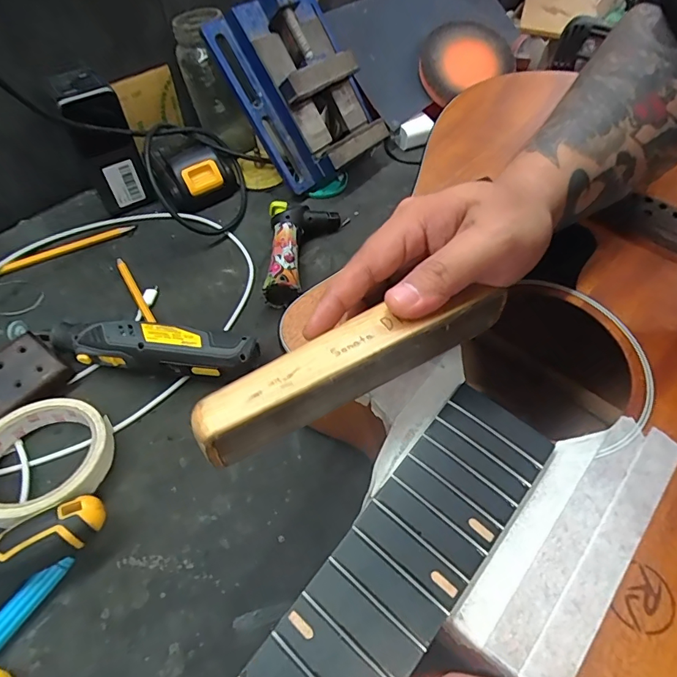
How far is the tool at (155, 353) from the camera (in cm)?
37.7
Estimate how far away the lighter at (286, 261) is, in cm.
44.6
